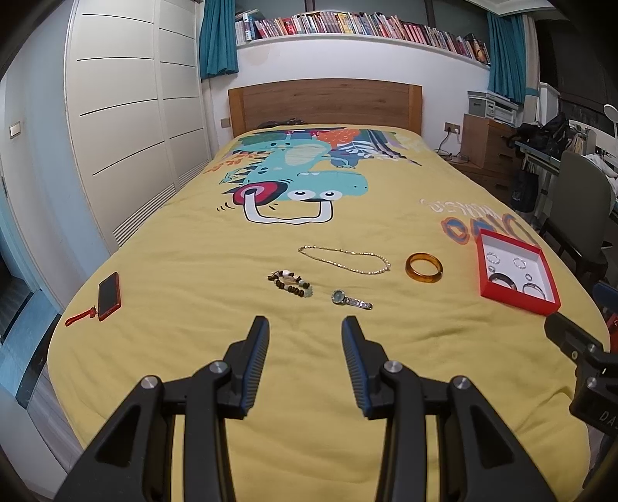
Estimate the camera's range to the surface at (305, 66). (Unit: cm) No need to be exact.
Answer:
141 cm.
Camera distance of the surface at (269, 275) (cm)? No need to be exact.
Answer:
44 cm.
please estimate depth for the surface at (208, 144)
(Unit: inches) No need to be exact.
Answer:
71 in.
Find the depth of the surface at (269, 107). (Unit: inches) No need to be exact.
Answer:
63 in.
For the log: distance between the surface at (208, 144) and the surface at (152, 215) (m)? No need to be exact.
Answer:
1.37 m.
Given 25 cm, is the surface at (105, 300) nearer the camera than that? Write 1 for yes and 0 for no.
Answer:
0
